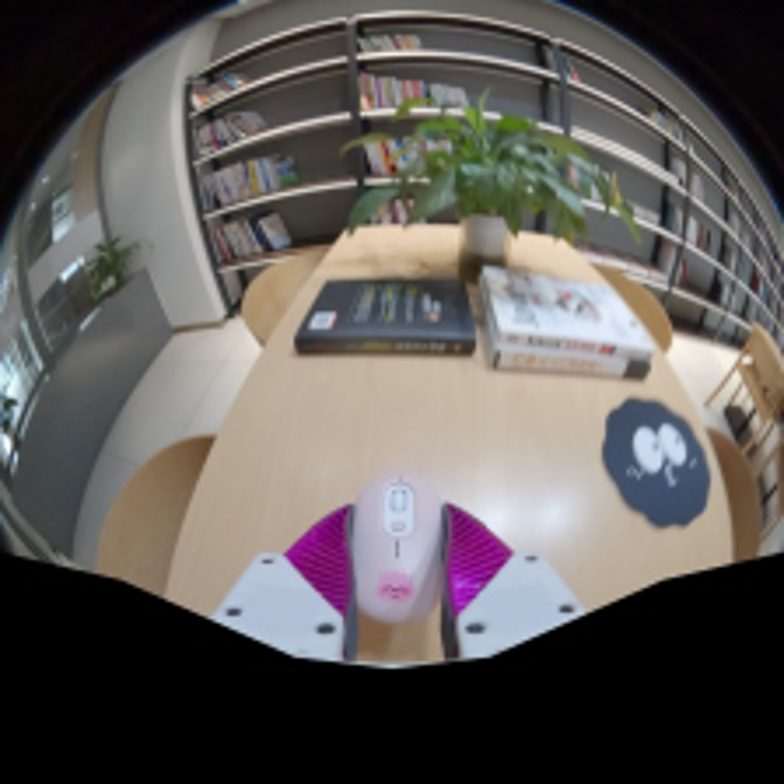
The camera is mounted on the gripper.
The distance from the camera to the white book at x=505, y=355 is 367 millimetres.
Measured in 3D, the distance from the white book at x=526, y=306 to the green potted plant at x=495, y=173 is 198 millimetres.
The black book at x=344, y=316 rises 32 millimetres from the tabletop.
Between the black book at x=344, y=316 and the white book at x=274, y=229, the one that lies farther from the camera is the white book.
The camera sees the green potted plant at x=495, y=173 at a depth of 320 millimetres.
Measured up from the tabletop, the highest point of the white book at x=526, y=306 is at 54 millimetres.
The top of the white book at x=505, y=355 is 30 millimetres above the tabletop.
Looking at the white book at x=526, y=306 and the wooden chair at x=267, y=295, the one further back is the wooden chair.
